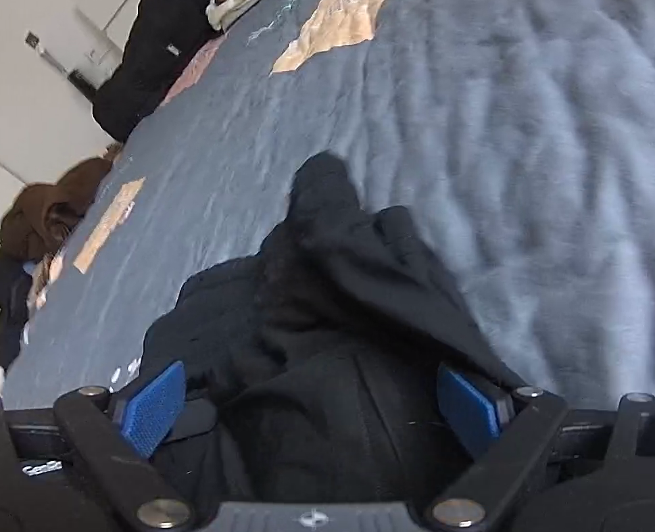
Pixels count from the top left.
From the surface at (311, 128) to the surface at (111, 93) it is 119.7 centimetres.
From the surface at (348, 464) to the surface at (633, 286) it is 9.5 centimetres.
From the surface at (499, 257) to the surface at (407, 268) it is 3.6 centimetres.
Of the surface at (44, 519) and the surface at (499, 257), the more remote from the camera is the surface at (499, 257).
